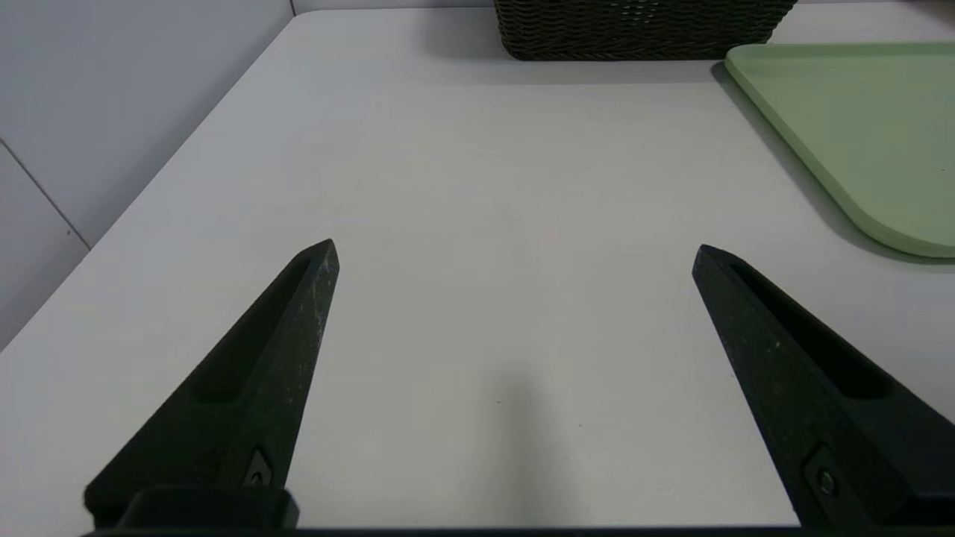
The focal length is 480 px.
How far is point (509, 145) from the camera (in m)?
0.336
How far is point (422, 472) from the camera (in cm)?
17.4
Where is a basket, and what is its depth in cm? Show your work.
Pixel: (552, 28)
Endpoints: (499, 30), (772, 30)
Size in pixels = 772 - 499 = 273 px
Real size ≈ 23.6 cm
Distance from the camera = focal length · real size / size in pixels = 480 · 23.6 / 273 = 41.5 cm
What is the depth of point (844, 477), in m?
0.071
